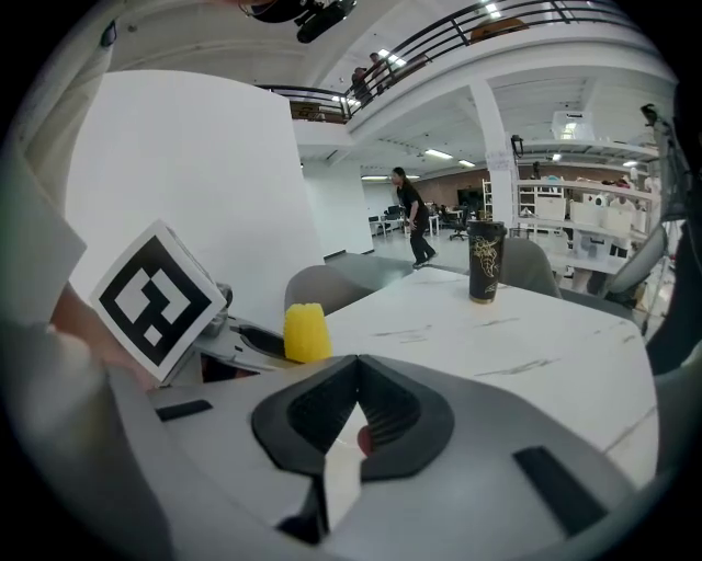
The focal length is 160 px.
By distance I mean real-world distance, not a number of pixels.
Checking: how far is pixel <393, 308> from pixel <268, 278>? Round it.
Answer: 35 inches
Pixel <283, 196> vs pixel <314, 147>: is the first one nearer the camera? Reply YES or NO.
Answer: YES
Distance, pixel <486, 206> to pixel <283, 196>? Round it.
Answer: 242 inches
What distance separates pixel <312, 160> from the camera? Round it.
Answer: 140 inches
